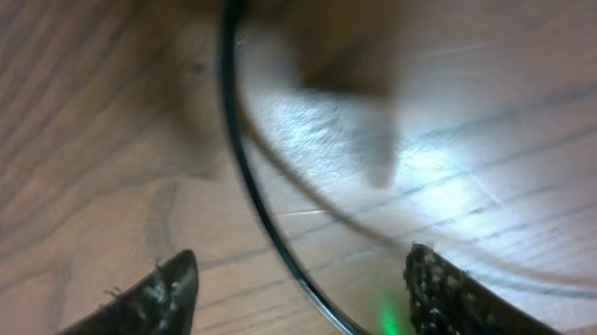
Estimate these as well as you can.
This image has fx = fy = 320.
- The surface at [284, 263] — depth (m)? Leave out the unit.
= 0.136
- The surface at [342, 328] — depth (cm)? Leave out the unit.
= 16.3
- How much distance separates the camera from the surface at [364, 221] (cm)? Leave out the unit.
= 11.8
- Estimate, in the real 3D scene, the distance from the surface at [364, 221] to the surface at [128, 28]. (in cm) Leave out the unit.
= 9.6
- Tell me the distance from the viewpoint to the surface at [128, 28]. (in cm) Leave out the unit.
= 8.1
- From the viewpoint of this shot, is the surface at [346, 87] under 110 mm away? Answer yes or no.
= Yes
